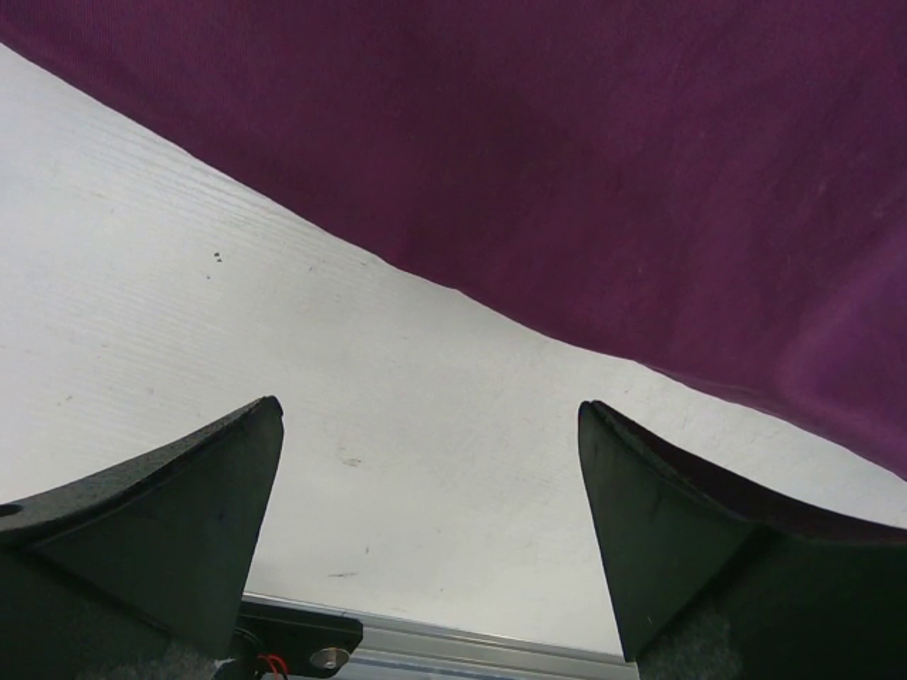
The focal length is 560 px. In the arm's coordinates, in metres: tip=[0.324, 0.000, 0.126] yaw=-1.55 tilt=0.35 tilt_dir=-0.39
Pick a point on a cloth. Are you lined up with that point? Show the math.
Cloth: pixel (666, 183)
Spot straight below the gripper: (408, 264)
Gap right in the picture ~ 0.099 m
Gap up in the picture ~ 0.034 m
Picture right, in the arm's axes = (cos(yaw), sin(yaw)) = (cos(-1.55), sin(-1.55)) = (0.021, -1.000)
Picture up, in the arm's axes = (-sin(yaw), cos(yaw)) = (1.000, 0.021)
Move = gap right * picture right + gap up * picture up = 0.099 * (0.021, -1.000) + 0.034 * (1.000, 0.021) = (0.036, -0.098) m
Target = tip + move = (0.324, 0.000) + (0.036, -0.098) = (0.360, -0.098) m
Length of the move = sqrt(0.036**2 + (-0.098)**2) = 0.104 m
Lined up (within 0.02 m)? 0.104 >= 0.02, so no
